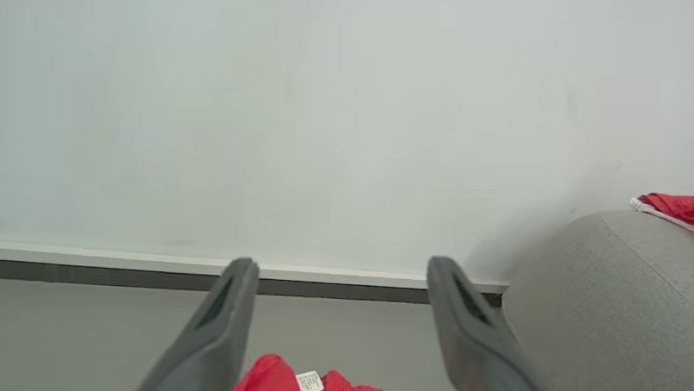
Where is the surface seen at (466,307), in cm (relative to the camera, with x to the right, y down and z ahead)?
(2.5, 2.3, 8.6)

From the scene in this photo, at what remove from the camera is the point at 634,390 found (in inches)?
18.69

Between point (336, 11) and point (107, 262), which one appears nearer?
point (336, 11)

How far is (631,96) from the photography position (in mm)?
682

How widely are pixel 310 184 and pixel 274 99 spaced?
14.3 cm

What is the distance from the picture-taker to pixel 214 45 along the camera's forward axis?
1.710 ft

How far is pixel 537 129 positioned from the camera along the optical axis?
681 mm

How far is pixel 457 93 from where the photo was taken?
0.622 meters

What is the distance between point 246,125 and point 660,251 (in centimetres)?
56.9

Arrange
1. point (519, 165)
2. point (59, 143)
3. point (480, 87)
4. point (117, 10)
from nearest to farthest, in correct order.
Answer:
point (117, 10) < point (59, 143) < point (480, 87) < point (519, 165)

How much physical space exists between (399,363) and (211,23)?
58.5 cm

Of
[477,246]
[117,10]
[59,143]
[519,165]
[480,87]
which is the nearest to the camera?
[117,10]

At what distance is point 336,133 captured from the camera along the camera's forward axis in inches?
24.23

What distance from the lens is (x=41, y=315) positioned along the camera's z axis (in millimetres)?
586

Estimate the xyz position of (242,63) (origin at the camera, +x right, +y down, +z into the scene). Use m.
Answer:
(-0.132, -0.165, 0.540)

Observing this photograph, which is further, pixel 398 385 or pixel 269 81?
pixel 398 385

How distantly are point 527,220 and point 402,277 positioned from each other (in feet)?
0.831

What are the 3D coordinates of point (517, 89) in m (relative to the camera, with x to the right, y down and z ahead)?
(0.249, -0.153, 0.638)

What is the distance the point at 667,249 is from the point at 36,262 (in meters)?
0.900

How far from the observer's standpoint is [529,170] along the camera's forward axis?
0.722 m

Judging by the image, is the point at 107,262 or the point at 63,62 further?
the point at 107,262

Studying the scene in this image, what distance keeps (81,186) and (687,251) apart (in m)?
0.820

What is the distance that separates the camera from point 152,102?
540mm
